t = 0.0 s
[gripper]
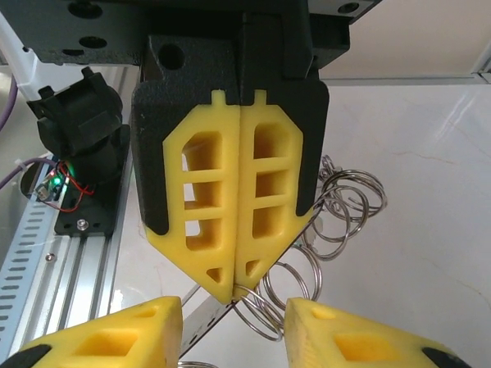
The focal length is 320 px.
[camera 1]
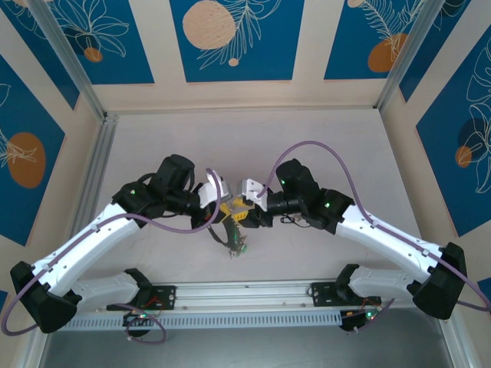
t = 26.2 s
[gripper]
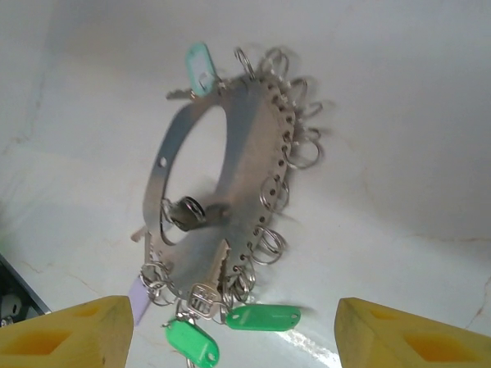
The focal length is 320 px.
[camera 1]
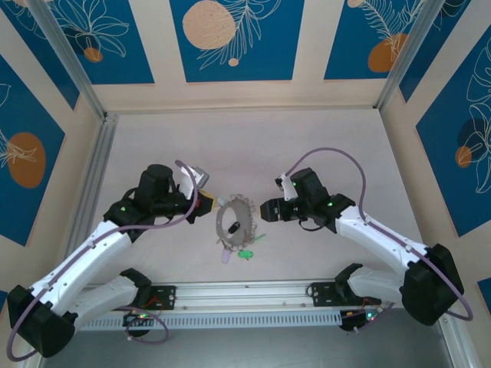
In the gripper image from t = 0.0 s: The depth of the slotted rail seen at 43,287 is 34.8 cm.
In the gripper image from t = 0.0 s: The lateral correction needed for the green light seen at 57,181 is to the left.
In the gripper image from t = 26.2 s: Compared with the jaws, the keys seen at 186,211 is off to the left.
